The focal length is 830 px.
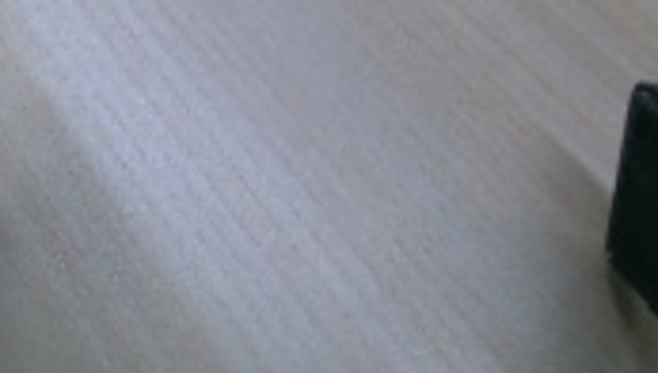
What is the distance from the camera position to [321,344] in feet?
0.335

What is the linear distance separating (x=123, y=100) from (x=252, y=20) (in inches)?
0.87

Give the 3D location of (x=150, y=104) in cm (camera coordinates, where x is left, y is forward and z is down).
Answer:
(2.4, 11.0, -1.1)

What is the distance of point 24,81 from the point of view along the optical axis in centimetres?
10.9

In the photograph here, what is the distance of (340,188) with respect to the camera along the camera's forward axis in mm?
109

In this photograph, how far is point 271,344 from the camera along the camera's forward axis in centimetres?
10.1

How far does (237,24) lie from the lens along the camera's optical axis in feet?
0.382

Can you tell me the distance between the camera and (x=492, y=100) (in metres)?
0.117

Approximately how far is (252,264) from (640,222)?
44mm

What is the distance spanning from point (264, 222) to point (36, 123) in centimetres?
3.3

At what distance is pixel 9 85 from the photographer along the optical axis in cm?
10.9

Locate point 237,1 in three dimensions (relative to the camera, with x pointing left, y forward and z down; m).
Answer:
(0.013, 0.118, -0.027)

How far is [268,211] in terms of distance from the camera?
107mm

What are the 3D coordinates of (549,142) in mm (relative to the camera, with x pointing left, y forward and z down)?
(-29, 116, -6)

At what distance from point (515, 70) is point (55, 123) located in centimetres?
6.4

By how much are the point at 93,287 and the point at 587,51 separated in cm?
7.6

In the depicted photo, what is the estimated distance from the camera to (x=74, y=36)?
0.113 metres
